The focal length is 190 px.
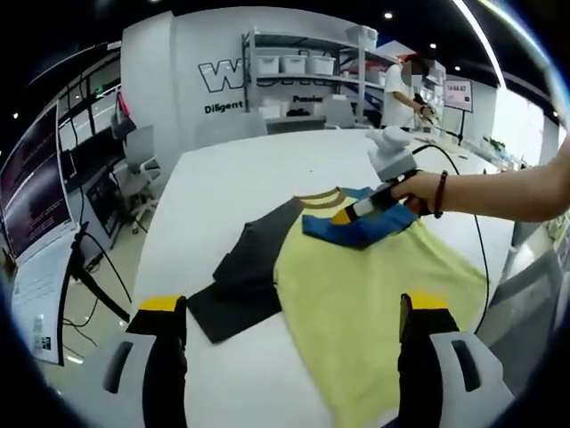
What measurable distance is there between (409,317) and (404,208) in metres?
0.40

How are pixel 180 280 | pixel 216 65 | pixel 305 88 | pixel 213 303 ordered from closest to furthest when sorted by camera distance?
pixel 213 303 < pixel 180 280 < pixel 216 65 < pixel 305 88

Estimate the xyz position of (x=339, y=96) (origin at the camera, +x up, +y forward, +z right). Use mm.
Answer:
(1579, 2134, 681)

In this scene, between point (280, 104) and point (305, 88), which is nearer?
point (280, 104)

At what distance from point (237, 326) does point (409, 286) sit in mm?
258

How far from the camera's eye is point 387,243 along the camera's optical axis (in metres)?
0.31

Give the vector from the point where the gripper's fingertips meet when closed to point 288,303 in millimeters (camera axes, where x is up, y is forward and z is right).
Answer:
(-69, 109, 1)

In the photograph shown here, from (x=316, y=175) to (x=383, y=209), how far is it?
31.2 centimetres

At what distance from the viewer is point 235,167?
645 millimetres

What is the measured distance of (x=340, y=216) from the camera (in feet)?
1.05

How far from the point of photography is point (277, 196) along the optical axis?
461 mm

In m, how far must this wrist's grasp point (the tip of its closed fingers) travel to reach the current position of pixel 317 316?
0.13

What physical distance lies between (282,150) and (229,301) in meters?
0.68

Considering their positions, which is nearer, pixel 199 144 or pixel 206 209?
pixel 206 209

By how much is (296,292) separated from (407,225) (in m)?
0.28

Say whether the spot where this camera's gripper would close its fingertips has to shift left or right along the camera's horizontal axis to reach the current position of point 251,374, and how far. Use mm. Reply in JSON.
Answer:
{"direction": "left", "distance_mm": 40}

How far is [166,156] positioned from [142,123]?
1.963ft

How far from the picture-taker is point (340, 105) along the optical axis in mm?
2150

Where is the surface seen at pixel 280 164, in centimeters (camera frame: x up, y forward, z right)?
(17.0, 63.5, -3.1)

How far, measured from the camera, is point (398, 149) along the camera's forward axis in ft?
0.77

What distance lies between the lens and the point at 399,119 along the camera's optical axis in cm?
130.8

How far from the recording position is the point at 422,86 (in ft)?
8.47

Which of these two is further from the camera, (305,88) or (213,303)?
(305,88)

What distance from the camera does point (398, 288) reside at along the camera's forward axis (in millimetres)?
236

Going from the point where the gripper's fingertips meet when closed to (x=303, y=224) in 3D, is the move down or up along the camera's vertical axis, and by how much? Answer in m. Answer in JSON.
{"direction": "up", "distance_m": 0.031}

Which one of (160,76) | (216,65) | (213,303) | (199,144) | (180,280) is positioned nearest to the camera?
(213,303)

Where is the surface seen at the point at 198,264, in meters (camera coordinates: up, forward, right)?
(-0.087, 0.293, -0.158)
